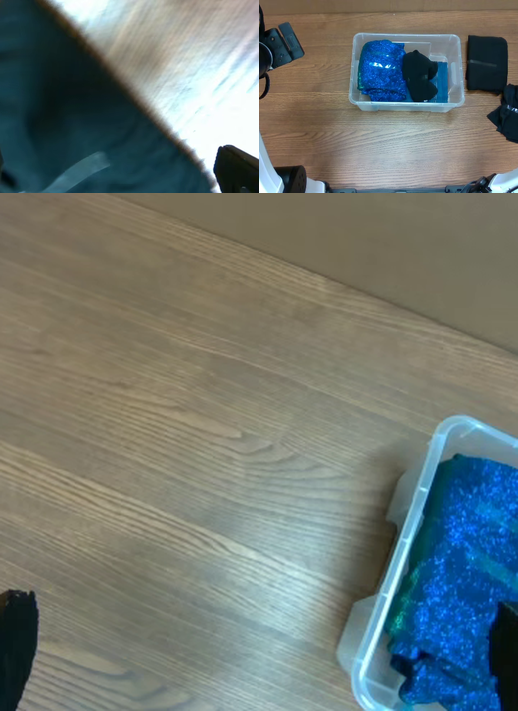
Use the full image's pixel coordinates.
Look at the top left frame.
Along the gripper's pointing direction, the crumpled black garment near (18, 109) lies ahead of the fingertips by 0.061 metres.
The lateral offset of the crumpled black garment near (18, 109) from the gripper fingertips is 0.062 metres left.
